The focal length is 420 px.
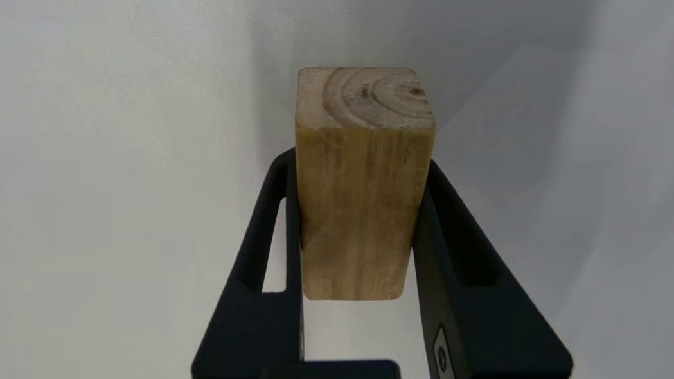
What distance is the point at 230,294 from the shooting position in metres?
0.075

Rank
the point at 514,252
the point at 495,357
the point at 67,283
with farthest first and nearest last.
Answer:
the point at 67,283, the point at 514,252, the point at 495,357

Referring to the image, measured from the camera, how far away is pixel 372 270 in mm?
111

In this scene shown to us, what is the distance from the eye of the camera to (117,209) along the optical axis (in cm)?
15.3

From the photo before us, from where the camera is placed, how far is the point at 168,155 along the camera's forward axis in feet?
0.451

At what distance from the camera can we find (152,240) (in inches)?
6.32

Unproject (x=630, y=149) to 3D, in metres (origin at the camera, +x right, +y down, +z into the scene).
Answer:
(0.086, -0.012, 0.123)

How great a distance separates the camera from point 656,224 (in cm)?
13.6

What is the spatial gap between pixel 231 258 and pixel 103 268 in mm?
59

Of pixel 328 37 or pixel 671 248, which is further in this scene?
pixel 671 248

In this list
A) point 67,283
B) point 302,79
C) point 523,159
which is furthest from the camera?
point 67,283

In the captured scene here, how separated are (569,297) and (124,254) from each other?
0.174 meters

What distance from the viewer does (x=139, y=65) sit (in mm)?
120

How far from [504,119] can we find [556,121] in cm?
1.5

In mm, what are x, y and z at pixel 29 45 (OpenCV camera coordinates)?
(-92, -43, 120)

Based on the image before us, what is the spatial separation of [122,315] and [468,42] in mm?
184

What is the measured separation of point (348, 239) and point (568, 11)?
0.260 ft

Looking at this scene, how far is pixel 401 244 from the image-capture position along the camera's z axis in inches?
4.16

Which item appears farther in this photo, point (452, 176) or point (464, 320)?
point (452, 176)

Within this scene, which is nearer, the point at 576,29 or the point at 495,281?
the point at 495,281

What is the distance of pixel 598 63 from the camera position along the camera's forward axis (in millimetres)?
110

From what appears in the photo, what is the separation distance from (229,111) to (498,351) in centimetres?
9.8

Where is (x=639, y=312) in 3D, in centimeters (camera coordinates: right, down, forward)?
(11.4, 4.6, 15.9)
